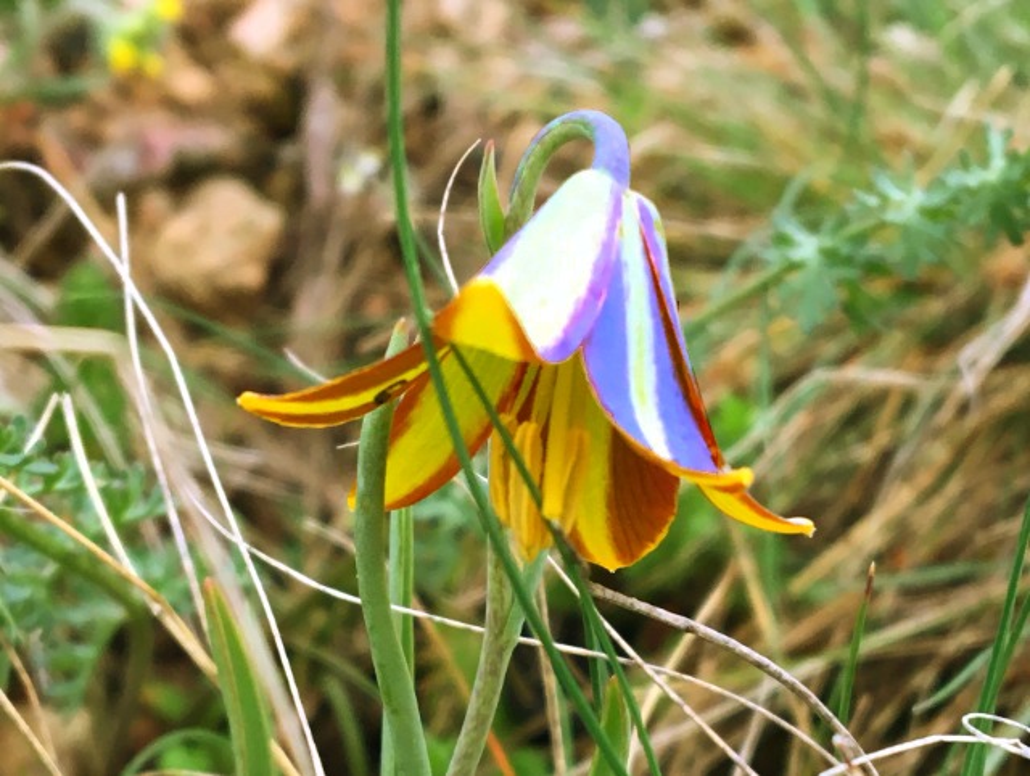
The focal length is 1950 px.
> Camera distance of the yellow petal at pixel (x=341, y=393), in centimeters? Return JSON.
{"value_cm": 12.8}
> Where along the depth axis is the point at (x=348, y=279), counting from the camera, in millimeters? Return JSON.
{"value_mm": 322}
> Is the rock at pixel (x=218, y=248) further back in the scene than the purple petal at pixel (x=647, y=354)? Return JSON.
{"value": true}
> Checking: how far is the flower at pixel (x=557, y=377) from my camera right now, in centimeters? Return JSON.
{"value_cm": 14.0}
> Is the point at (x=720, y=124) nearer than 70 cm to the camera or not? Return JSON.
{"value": true}
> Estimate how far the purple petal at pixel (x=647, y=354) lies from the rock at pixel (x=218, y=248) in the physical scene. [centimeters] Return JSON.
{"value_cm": 19.2}
